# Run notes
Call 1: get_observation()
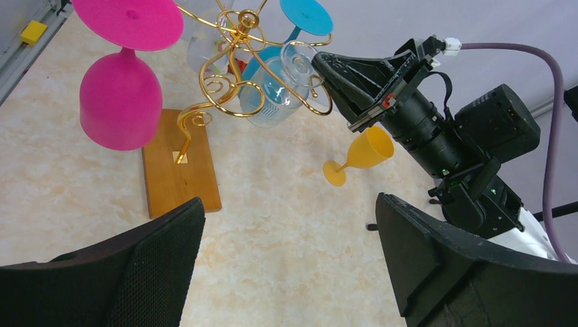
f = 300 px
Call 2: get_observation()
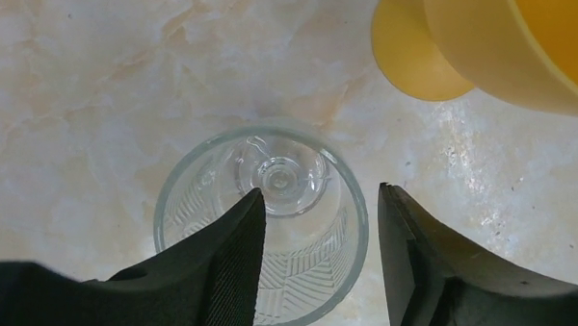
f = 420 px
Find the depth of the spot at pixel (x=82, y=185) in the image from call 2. 0.250 meters from the camera.
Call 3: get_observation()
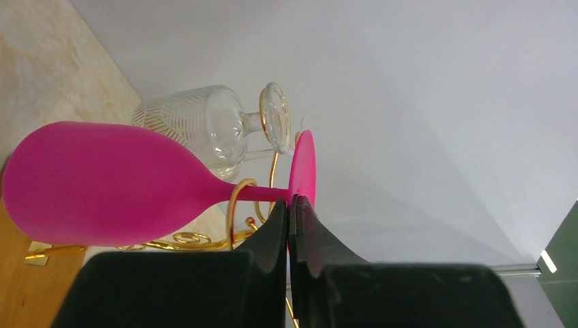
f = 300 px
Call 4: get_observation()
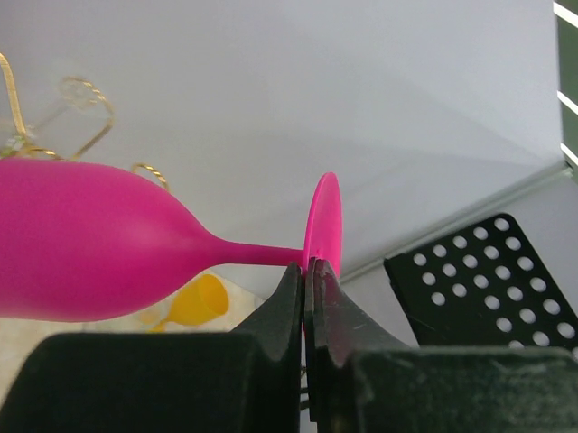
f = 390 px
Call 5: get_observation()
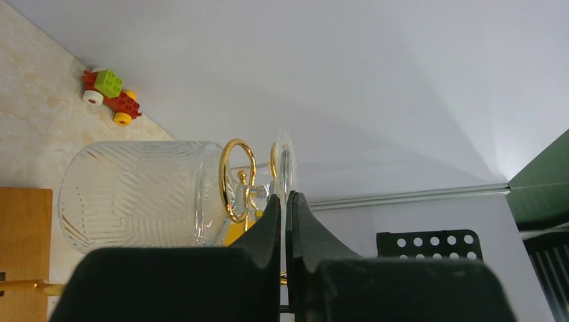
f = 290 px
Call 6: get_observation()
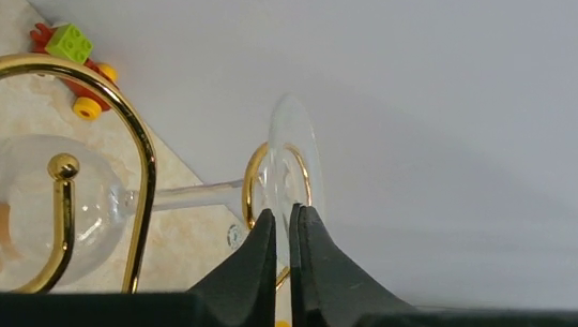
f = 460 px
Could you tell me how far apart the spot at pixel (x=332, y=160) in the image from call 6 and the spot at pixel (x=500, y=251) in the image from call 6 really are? Straight line: 0.341 meters.
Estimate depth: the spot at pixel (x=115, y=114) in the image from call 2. Roughly 0.242 meters.
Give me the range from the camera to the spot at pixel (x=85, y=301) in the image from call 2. That's 0.042 meters.
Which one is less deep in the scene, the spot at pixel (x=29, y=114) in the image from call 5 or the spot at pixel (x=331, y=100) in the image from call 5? The spot at pixel (x=29, y=114) in the image from call 5 is closer to the camera.
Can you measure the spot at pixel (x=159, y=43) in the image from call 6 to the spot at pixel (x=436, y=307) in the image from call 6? Just about 0.824 meters.
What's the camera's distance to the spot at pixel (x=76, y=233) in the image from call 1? I'd say 0.420 meters.
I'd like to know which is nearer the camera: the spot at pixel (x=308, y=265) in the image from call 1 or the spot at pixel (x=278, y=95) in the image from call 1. The spot at pixel (x=278, y=95) in the image from call 1 is the nearer one.
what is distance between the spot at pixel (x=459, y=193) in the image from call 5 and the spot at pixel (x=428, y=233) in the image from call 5 ~0.394 meters
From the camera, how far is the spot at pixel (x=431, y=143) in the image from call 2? Close to 0.237 meters.
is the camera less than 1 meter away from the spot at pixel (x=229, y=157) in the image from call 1 Yes.
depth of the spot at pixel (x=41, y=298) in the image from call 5 I'd say 0.349 meters.
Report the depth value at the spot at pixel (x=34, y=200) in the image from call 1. About 0.411 meters.
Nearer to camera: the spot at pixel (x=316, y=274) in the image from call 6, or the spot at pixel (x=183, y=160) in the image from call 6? the spot at pixel (x=316, y=274) in the image from call 6
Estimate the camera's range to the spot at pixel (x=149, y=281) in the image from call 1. I'd say 0.090 meters.
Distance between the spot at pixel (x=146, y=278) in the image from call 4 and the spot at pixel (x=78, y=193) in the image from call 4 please Straight line: 0.039 meters.
